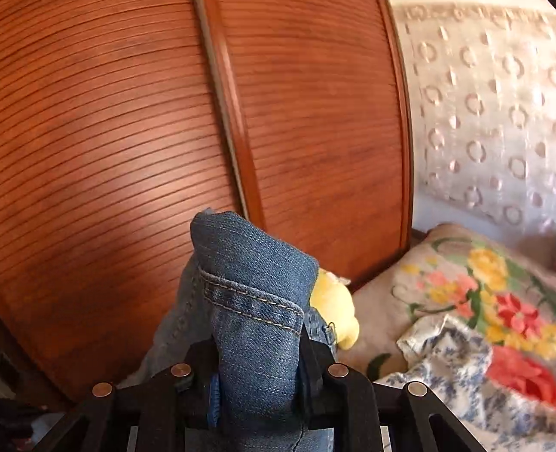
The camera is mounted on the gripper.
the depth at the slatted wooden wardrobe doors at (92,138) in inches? 16.1 inches
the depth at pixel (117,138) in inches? 17.3 inches
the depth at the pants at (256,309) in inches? 3.2 inches
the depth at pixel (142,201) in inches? 19.9 inches
